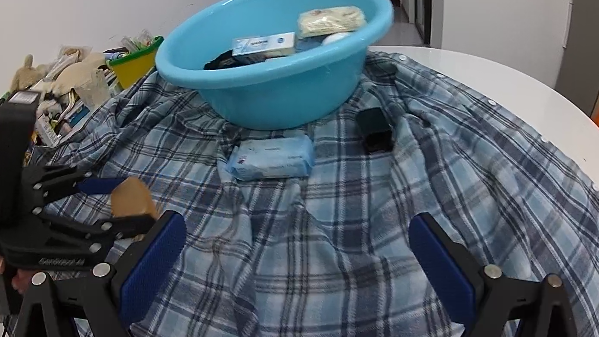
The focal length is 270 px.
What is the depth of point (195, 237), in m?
0.217
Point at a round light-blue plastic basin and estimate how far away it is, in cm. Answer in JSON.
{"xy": [290, 92], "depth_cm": 25.4}
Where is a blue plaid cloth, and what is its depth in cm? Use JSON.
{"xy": [297, 296], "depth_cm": 16.5}
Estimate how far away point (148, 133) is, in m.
0.341
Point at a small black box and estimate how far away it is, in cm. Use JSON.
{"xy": [374, 129], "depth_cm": 25.0}
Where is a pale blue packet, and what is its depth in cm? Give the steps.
Position in the image: (274, 158)
Opposite edges: (227, 163), (314, 154)
Size in the image = sqrt((314 - 227)^2 + (163 - 154)^2) = 87 px
Real size ≈ 8.8 cm
Depth = focal length * real size / size in the image = 270 * 8.8 / 87 = 27.3 cm
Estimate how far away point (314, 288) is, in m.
0.169
